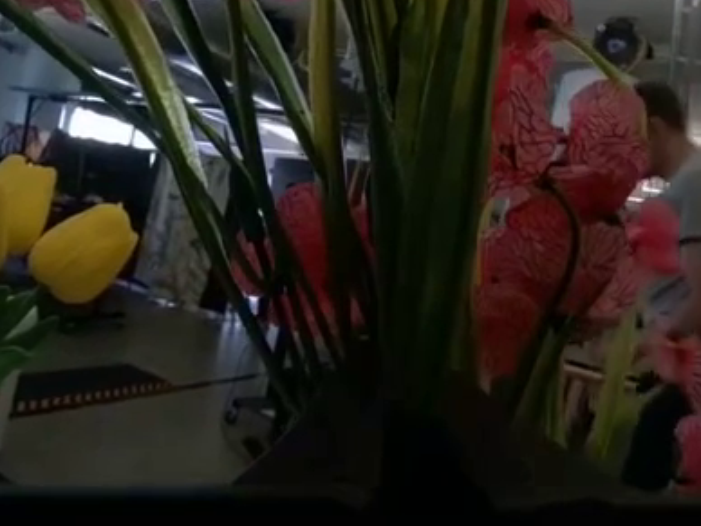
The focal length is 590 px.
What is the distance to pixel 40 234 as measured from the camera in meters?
0.260

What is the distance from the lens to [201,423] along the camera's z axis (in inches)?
118.98

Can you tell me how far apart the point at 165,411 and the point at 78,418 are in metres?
0.446

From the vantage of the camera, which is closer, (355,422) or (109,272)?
(355,422)

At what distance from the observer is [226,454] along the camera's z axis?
9.045 feet

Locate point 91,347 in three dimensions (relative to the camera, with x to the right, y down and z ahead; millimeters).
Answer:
(-1728, 566, 3860)

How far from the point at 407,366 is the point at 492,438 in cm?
2.6

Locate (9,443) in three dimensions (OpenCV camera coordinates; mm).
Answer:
(-1409, 748, 2375)

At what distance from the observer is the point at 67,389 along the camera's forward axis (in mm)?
3090

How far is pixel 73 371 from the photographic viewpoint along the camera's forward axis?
334.4cm

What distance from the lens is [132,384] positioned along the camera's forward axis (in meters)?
3.359

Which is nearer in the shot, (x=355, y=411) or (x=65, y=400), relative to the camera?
(x=355, y=411)

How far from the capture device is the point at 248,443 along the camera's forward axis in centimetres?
291.3

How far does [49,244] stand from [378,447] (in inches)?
8.94

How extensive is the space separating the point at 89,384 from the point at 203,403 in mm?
635

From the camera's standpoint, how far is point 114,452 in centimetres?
251.7
